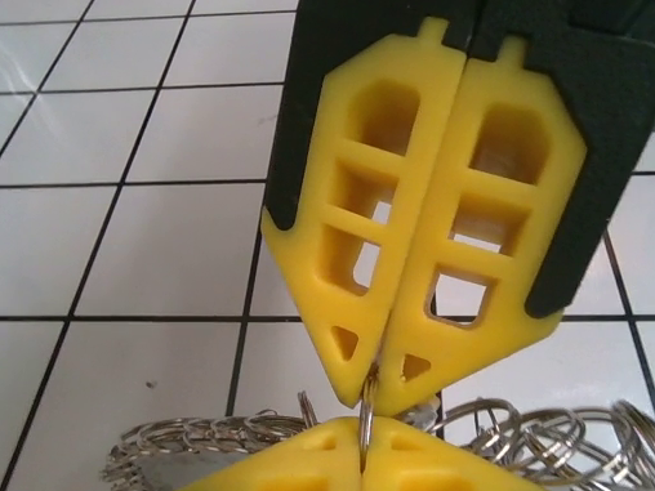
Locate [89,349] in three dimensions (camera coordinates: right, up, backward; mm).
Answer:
(-126, -56, -276)

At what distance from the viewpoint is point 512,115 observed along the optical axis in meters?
0.07

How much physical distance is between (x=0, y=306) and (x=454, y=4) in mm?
314

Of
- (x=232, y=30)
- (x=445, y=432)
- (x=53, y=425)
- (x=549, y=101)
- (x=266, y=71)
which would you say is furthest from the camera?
(x=232, y=30)

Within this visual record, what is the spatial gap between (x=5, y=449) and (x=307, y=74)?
0.26 meters

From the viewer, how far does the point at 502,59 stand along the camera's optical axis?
0.07 metres

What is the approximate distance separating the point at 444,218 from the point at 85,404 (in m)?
0.24

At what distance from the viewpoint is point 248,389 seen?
0.829 ft

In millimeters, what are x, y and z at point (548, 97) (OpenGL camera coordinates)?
(31, 21, -69)

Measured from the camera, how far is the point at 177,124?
377mm

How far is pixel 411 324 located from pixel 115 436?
8.43 inches

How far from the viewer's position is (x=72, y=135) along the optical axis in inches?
15.05

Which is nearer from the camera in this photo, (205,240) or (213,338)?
(213,338)

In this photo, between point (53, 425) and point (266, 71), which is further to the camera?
point (266, 71)

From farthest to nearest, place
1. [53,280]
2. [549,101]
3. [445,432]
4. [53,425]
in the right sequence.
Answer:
[53,280] → [53,425] → [445,432] → [549,101]

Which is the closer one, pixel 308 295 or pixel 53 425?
pixel 308 295

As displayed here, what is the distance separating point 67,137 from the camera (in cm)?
38.2

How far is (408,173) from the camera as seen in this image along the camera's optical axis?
0.254 ft

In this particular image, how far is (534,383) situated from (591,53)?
205 millimetres

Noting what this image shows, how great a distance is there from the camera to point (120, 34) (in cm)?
45.8

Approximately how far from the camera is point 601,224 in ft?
0.23

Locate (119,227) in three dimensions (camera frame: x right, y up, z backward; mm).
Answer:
(-129, 11, -325)

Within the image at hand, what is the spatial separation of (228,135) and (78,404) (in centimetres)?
19.6
